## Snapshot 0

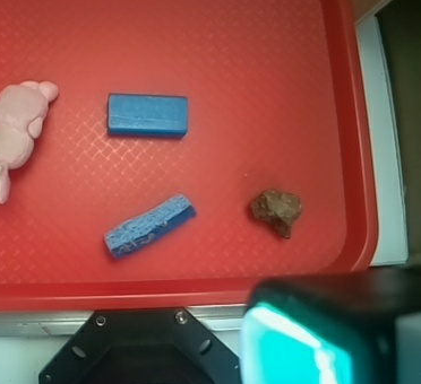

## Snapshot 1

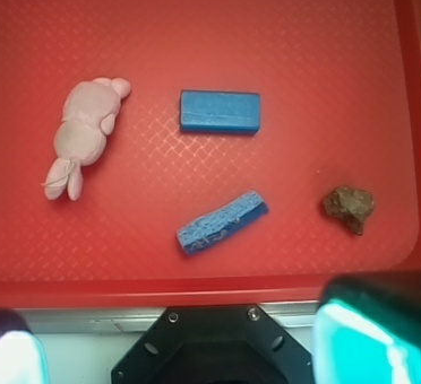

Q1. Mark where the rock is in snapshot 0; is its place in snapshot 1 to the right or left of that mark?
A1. Right

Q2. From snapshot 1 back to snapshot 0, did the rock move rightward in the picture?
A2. No

